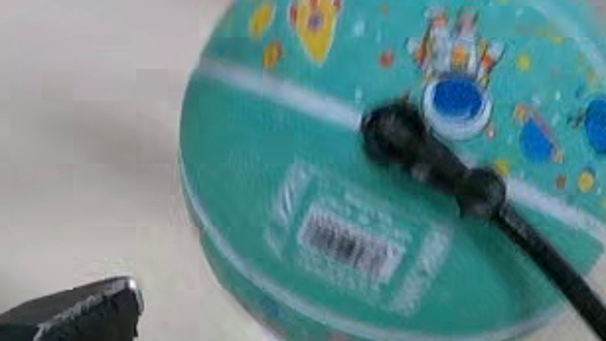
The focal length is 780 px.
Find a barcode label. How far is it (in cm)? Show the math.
Pixel: (336, 239)
Edge pixels: (304, 222), (396, 268)
Span in the image = √((396 − 304)² + (268 − 222)²) = 103 px
Actual span ≈ 3.2 cm
Depth = focal length × actual span ÷ span in the image = 780 × 3.2 ÷ 103 = 24.2 cm
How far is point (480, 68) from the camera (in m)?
0.238
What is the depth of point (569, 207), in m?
0.248
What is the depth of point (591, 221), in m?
0.254
